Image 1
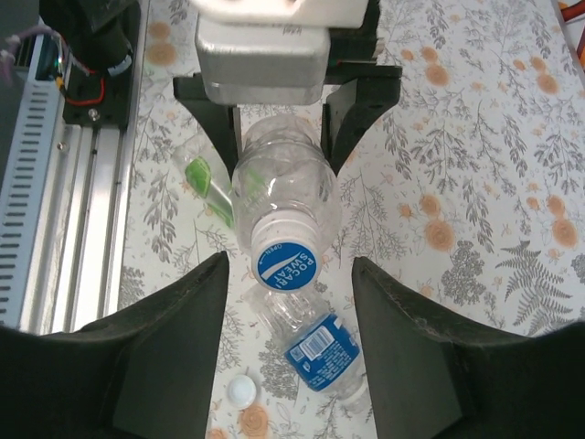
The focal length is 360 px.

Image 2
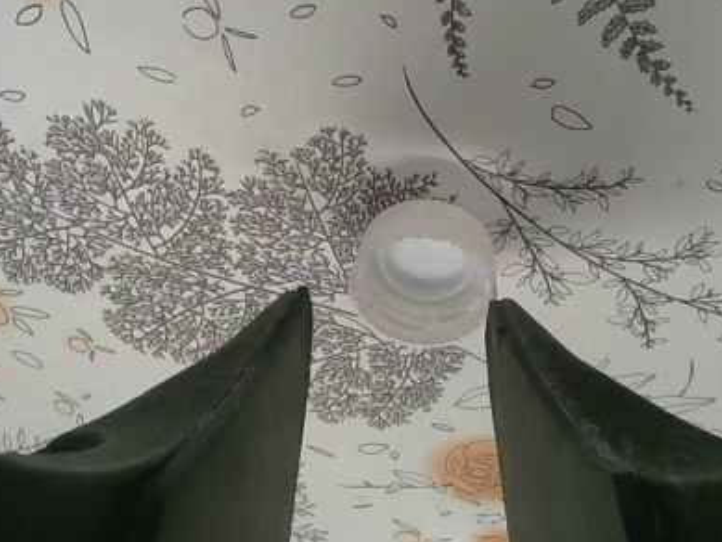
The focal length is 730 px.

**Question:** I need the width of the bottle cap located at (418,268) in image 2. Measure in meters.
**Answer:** 0.031

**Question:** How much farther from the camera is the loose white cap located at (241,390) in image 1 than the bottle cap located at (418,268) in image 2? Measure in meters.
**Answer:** 0.206

